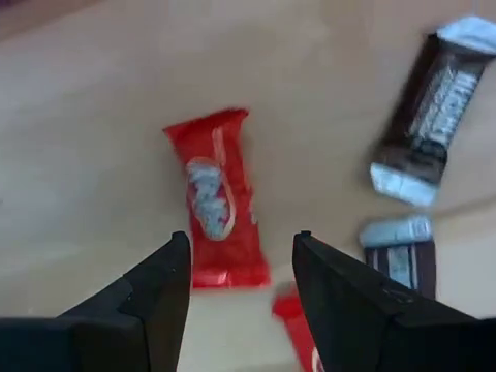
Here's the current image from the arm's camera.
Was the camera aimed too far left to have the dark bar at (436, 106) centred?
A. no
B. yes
B.

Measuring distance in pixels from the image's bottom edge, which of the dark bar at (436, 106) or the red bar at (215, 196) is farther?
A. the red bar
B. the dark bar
B.

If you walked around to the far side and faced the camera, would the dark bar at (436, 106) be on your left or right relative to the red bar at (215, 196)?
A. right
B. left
B.

